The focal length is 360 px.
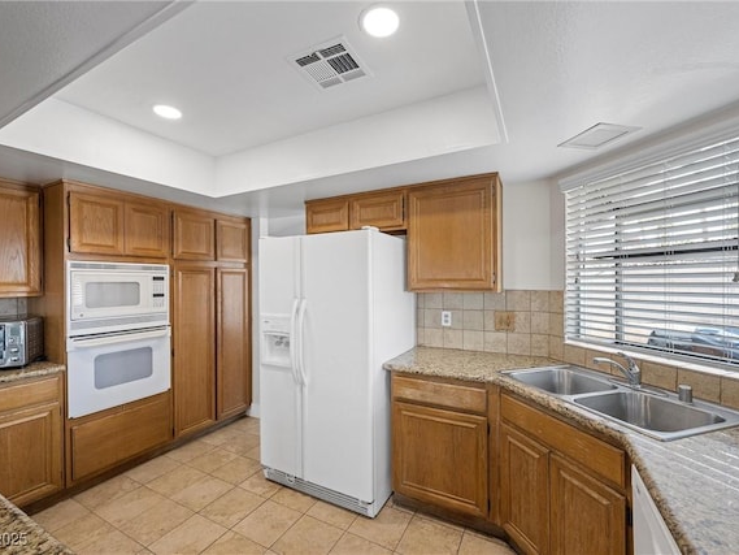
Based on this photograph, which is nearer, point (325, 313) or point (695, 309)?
point (695, 309)

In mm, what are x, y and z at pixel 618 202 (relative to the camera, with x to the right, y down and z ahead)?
(1388, -420, 2026)

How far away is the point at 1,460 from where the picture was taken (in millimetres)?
2113

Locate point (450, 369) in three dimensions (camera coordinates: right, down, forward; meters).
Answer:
(0.48, 0.55, 2.16)

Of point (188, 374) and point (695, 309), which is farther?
point (188, 374)

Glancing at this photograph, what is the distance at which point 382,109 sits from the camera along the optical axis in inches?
81.9

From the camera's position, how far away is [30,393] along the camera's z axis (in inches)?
87.7

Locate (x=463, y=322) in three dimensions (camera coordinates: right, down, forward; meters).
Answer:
(0.70, 0.34, 2.72)

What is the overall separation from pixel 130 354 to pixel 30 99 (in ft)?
6.14

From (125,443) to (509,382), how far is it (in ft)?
8.98

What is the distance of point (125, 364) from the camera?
2.70 m

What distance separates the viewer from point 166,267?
2.98 metres

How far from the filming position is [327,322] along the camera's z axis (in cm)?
231

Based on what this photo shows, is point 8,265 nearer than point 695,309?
No

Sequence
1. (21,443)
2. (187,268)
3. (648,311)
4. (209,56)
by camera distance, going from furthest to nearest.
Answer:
(187,268), (21,443), (648,311), (209,56)

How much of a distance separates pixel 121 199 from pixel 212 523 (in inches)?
89.6

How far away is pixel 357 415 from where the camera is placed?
2.23m

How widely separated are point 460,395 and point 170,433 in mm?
2422

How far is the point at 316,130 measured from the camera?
7.73ft

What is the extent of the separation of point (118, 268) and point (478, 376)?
257 centimetres

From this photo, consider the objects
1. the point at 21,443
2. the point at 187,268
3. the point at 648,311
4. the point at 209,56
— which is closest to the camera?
the point at 209,56

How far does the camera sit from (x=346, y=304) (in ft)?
7.39

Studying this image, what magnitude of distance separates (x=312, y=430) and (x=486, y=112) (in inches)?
84.2
